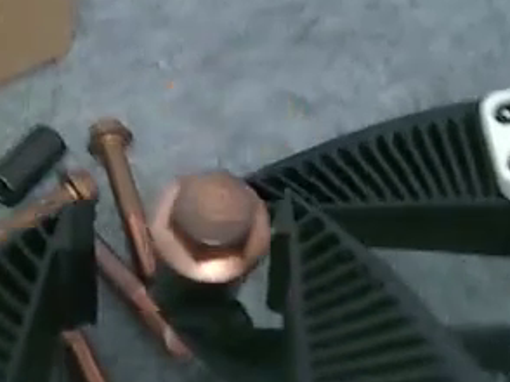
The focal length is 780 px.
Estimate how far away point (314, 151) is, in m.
0.162
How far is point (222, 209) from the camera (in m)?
0.133
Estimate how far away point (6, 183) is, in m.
0.309
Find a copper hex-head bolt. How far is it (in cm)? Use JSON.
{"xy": [209, 228], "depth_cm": 13.2}
